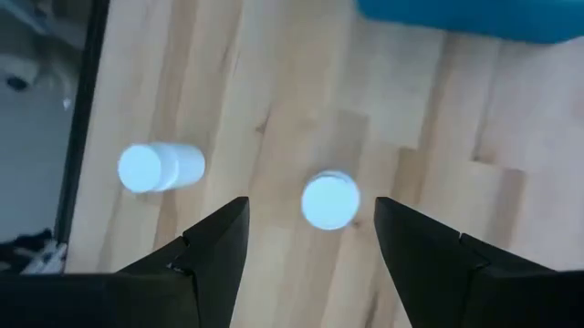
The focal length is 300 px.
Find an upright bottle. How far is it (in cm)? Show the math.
Pixel: (329, 200)
Endpoints: (301, 200), (359, 200)
Size in the image = 359 - 301 = 58 px
True size ≈ 3.8 cm
Distance from the camera = focal length × true size / size in the image = 300 × 3.8 / 58 = 19.7 cm
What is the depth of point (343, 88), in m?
0.260
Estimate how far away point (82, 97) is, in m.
0.305
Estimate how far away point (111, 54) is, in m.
0.299
